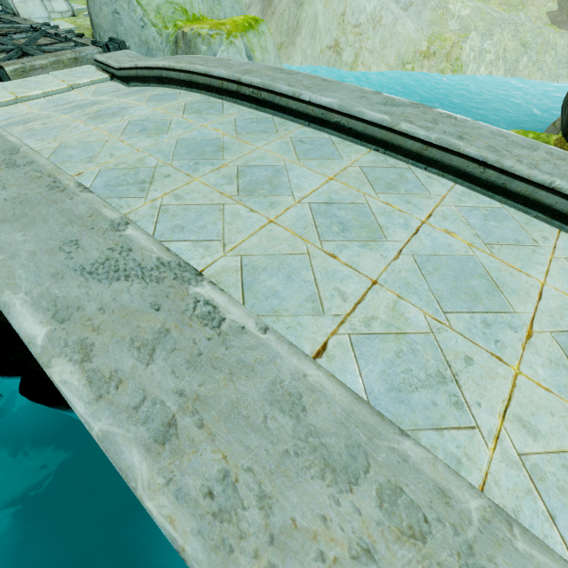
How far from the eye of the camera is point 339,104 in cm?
296

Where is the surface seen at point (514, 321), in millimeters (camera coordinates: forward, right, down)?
(1789, 1451, 238)

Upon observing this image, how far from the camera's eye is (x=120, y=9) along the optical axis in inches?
237

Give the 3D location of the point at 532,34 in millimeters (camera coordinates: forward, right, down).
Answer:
(32938, 28769, -28975)

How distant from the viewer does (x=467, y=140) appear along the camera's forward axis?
8.32 feet

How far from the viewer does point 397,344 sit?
5.31 feet

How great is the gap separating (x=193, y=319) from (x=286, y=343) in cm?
42

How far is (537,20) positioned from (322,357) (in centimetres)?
6013

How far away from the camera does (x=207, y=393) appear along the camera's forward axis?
1.06 m

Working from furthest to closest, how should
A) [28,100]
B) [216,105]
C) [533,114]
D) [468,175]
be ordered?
[533,114], [28,100], [216,105], [468,175]

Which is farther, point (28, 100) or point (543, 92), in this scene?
point (543, 92)

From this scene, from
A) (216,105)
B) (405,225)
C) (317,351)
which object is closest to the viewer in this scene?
(317,351)

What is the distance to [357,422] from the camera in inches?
40.8

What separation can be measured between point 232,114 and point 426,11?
4679cm

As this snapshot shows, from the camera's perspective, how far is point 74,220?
1.63 m

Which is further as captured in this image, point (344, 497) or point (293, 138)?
point (293, 138)

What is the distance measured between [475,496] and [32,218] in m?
2.44

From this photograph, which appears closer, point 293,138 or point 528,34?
point 293,138

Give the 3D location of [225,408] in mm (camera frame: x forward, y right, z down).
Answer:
(1032, -211, 453)

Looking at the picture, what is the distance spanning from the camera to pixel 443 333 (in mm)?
1689

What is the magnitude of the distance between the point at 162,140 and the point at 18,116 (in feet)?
9.90

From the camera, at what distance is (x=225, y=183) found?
2545 mm

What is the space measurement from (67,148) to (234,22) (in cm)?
509
